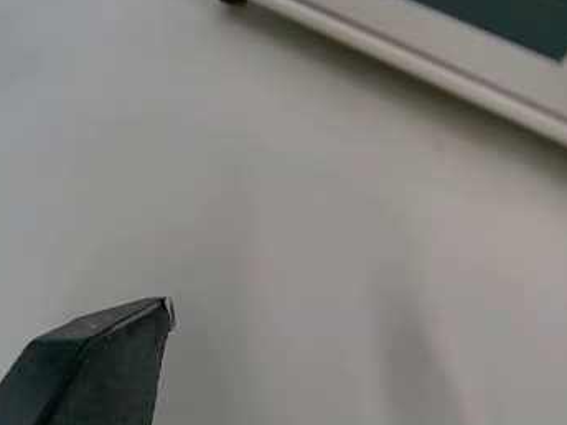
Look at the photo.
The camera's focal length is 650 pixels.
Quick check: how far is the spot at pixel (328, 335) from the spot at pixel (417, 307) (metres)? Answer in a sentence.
Going straight from the spot at pixel (328, 335) to the spot at pixel (417, 307) covers 0.031 meters.
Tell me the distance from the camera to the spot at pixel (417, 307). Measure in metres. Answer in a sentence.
As far as I can tell, the spot at pixel (417, 307) is 0.204 meters from the camera.
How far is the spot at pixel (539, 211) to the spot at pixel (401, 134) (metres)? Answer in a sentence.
A string stretched from the spot at pixel (539, 211) to the spot at pixel (401, 134) would measure 0.072 meters.
